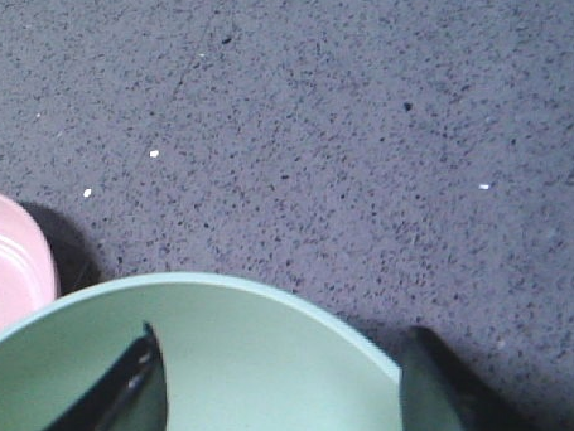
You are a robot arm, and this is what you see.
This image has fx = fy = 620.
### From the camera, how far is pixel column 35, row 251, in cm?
Roughly 31.2 centimeters

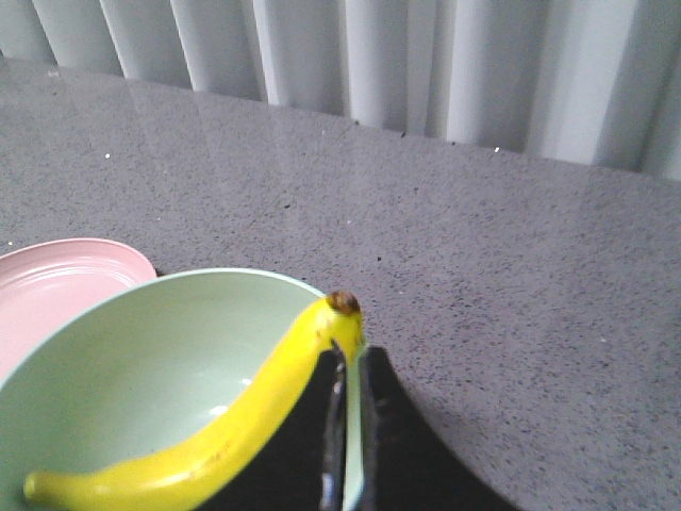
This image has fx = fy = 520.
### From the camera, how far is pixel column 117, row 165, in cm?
Roughly 64.1 centimeters

